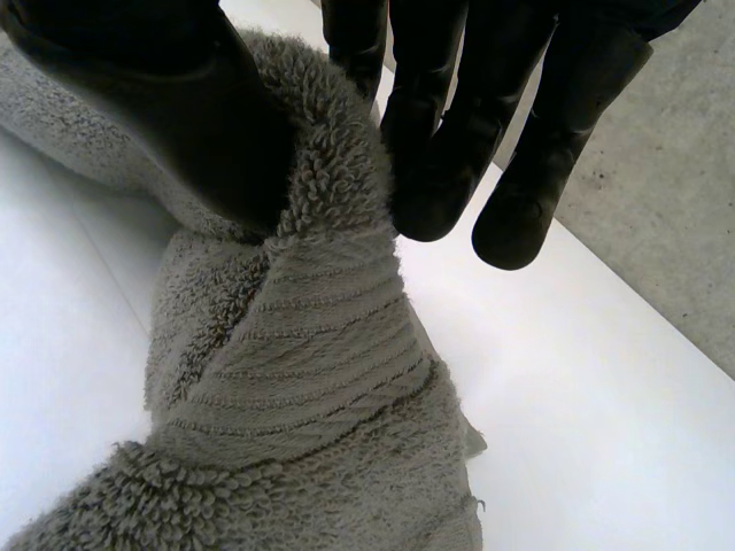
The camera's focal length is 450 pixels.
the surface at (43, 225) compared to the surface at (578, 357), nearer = surface at (43, 225)
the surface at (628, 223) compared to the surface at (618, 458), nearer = surface at (618, 458)
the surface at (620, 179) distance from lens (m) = 0.553
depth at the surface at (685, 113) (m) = 0.496
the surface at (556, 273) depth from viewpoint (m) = 0.498
